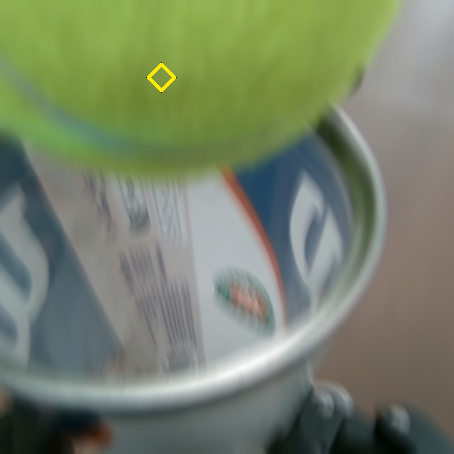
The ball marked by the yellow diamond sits 13.6 cm from the gripper's fingertips.
